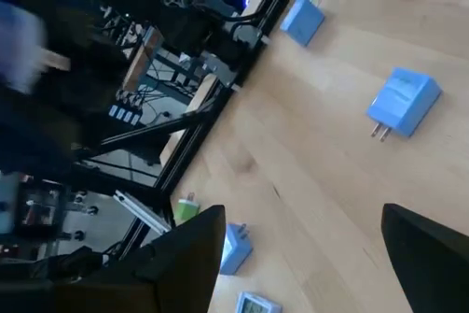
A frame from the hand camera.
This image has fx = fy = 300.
1. would 33 cm of forward travel leave the gripper short of the small lavender-blue USB charger block seen at (411, 92)
No.
2. How far must I translate sideways so my jaws align with the small lavender-blue USB charger block seen at (411, 92)? Answer in cm.
11 cm right.
